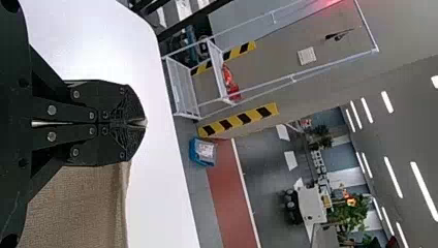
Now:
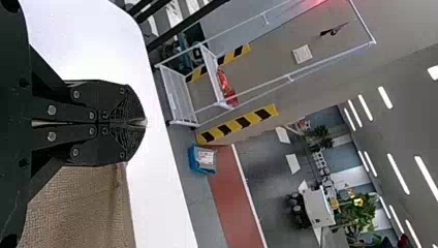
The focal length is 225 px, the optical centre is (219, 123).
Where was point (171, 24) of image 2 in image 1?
[180, 16]
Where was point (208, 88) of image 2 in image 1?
[212, 82]
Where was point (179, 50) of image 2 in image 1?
[186, 42]
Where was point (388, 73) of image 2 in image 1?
[390, 80]
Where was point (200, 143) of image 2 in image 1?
[202, 136]
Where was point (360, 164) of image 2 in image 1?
[356, 165]
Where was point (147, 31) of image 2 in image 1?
[155, 22]
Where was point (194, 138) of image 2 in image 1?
[196, 131]
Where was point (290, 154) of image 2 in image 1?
[289, 151]
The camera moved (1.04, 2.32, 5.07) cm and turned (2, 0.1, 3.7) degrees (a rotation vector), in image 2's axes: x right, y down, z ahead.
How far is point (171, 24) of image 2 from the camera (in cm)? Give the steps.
In image 1: (180, 16)
Lens distortion: small
Corrected for the turn = (180, 16) rotated by (-2, -0.1, -3.7) degrees = (174, 28)
Disparity in y = 28 - 24 = 4 px, too small to triangulate
Depth ≈ 268.4 cm
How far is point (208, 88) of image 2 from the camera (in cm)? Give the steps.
In image 1: (212, 82)
Lens distortion: small
Corrected for the turn = (212, 82) rotated by (-2, -0.1, -3.7) degrees = (209, 91)
Disparity in y = 91 - 88 = 3 px, too small to triangulate
Depth ≈ 215.4 cm
